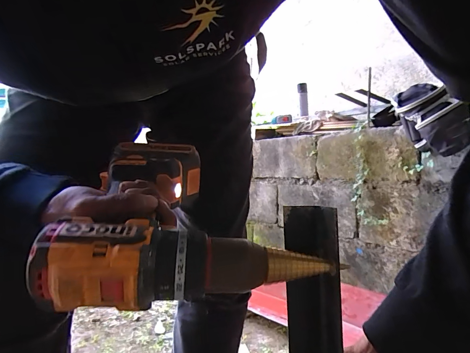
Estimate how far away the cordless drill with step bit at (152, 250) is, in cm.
32.6
